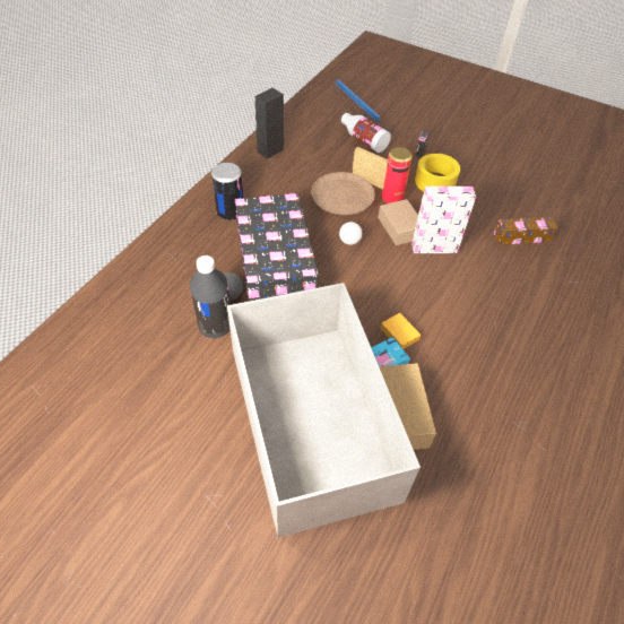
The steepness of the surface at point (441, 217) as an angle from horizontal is 90°.
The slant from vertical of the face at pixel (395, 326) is 89°.
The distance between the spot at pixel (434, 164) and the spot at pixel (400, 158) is 202 mm.
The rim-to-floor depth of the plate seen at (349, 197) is 12 mm.
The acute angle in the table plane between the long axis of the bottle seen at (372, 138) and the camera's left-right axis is 48°.
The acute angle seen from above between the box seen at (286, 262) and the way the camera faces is 13°.
